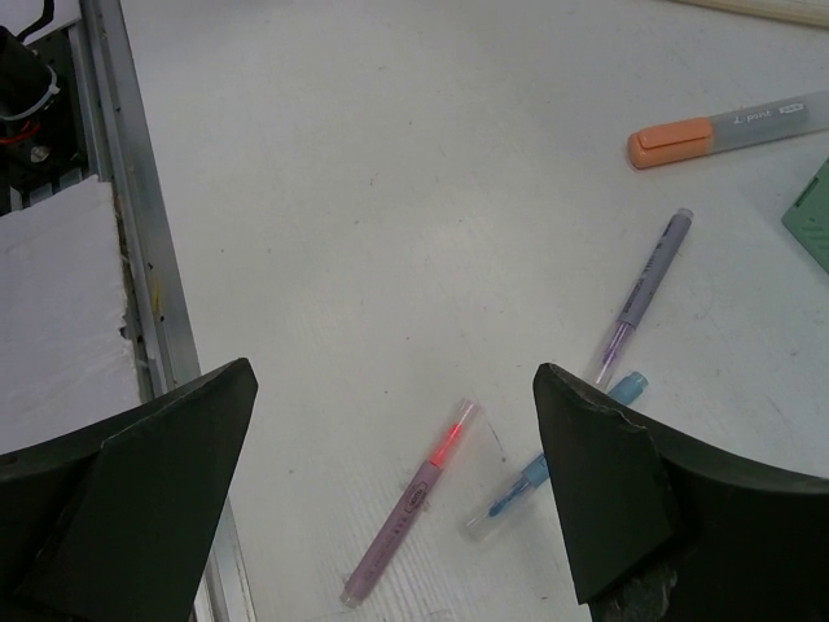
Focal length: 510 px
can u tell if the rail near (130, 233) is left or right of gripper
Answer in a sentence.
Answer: I'm going with left.
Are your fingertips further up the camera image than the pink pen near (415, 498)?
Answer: Yes.
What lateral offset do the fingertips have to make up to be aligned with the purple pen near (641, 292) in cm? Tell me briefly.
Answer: Should be 13.1 cm right.
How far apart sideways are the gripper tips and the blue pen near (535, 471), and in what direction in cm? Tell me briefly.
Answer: 6.8 cm right, approximately.
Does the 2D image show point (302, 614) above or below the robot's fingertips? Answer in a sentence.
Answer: Point (302, 614) appears below the robot's fingertips in the 2D image.
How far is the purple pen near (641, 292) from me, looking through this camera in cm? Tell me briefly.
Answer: Looks like 27.8 cm.
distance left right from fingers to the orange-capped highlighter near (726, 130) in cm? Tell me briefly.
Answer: 19.1 cm right, more or less.
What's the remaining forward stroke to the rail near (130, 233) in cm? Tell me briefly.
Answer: About 22.4 cm, forward only.
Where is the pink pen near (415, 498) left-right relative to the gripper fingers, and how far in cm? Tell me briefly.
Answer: 0.6 cm right.
